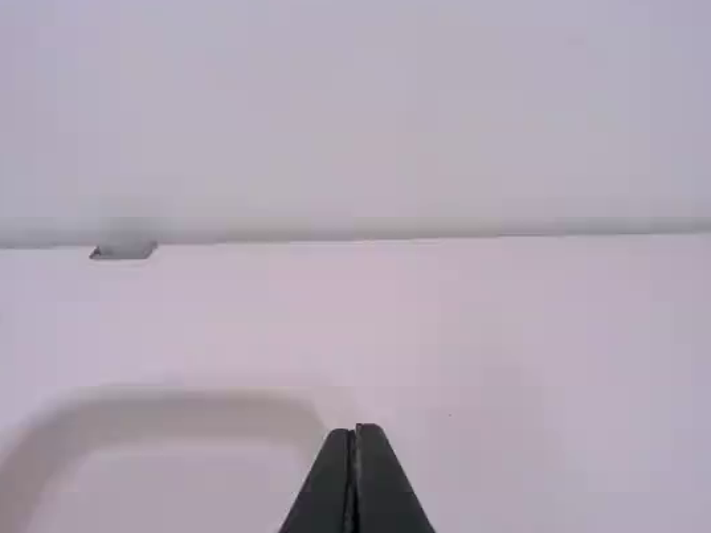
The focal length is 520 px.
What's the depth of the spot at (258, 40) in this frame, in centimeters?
Roughly 49.7 centimeters.
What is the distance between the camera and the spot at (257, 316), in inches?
Depth: 18.1 inches.
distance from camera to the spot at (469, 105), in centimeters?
Its depth is about 53.2 centimeters.
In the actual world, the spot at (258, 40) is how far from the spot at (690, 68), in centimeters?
Approximately 43.2 centimeters.
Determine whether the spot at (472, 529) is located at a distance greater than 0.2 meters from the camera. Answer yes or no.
Yes
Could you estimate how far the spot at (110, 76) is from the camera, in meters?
0.509 meters.
